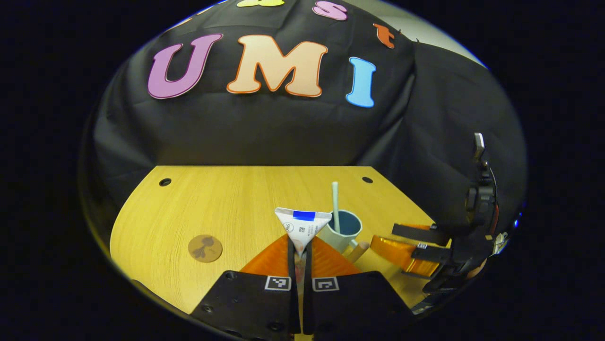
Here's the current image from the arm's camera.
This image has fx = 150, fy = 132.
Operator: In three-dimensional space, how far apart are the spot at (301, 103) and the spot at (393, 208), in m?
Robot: ~0.582 m
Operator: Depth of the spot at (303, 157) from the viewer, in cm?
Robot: ~67.0 cm
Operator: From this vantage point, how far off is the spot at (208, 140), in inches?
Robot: ~19.1 in
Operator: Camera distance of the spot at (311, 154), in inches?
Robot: ~26.5 in
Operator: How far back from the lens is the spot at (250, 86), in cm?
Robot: ~42.5 cm
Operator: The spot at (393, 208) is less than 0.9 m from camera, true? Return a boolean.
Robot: true
